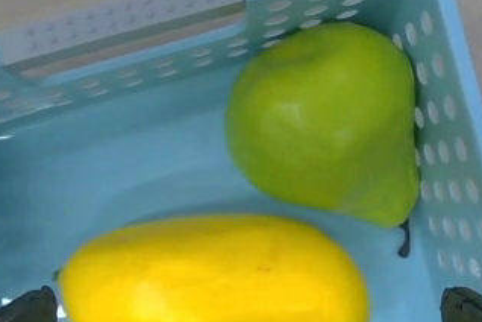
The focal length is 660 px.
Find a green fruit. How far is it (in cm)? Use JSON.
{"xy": [323, 91], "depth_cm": 22.2}
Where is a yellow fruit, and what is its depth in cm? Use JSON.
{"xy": [211, 296], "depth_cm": 23.8}
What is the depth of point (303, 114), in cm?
22.3
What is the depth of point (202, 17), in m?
0.212
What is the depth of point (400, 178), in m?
0.257
